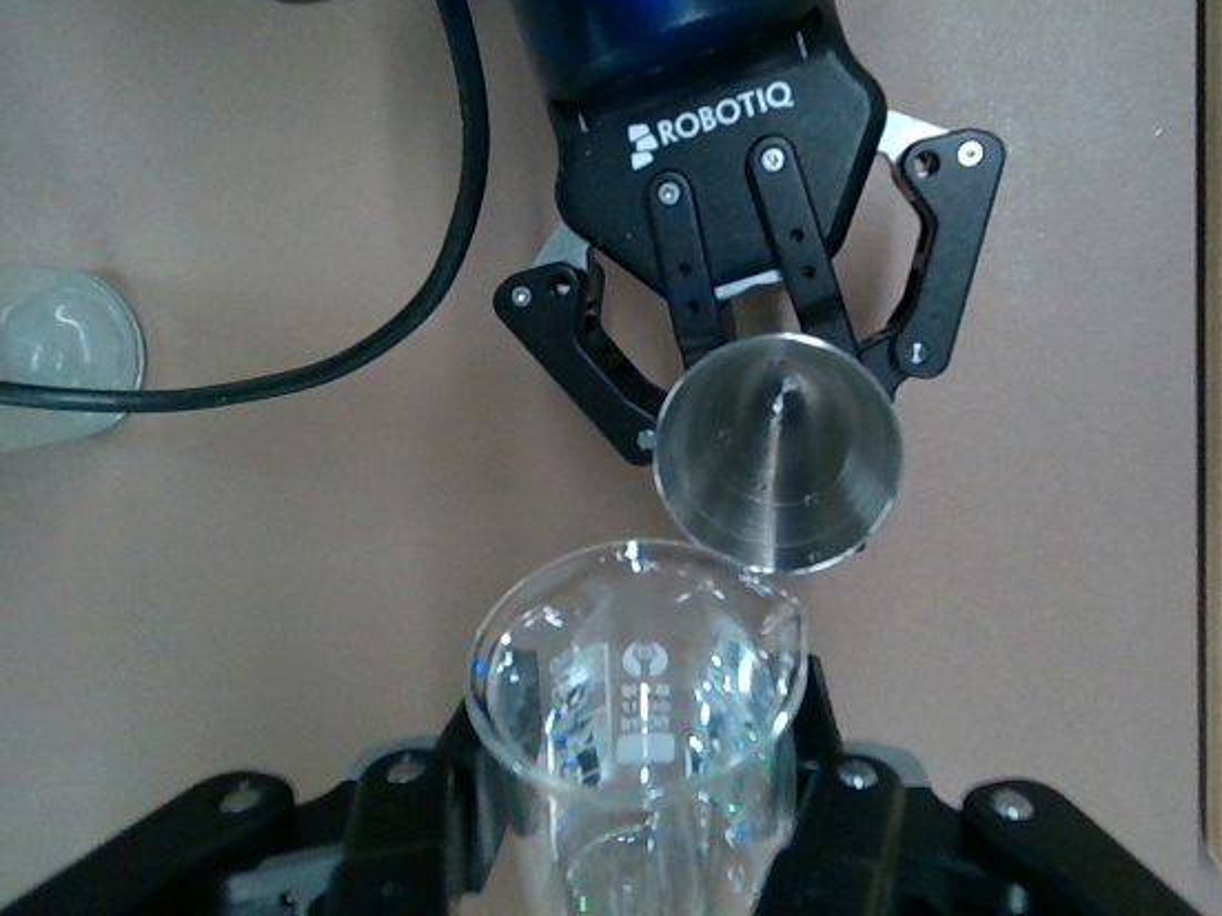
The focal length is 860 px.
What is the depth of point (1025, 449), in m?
0.307
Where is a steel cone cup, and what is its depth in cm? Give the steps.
Pixel: (781, 458)
Opposite edges: (666, 401), (894, 500)
Apparent size = sqrt((894 - 666)^2 + (500 - 401)^2) = 249 px
Actual size: about 4.4 cm
Distance = focal length * actual size / apparent size = 860 * 4.4 / 249 = 15.2 cm
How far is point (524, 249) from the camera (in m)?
0.325
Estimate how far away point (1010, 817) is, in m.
0.104
